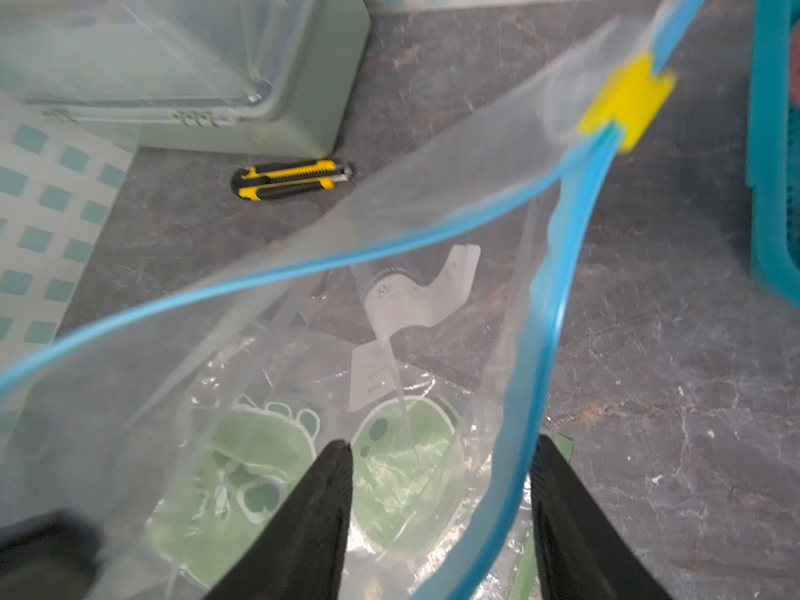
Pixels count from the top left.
Operator: Which vertical line of a 3x3 composition grid lies farther from the yellow-black utility knife at (261, 182): left or right?
Robot: Right
Operator: If this photo were mirrored left to right, would the yellow-black utility knife at (261, 182) end up on the left half?
Robot: No
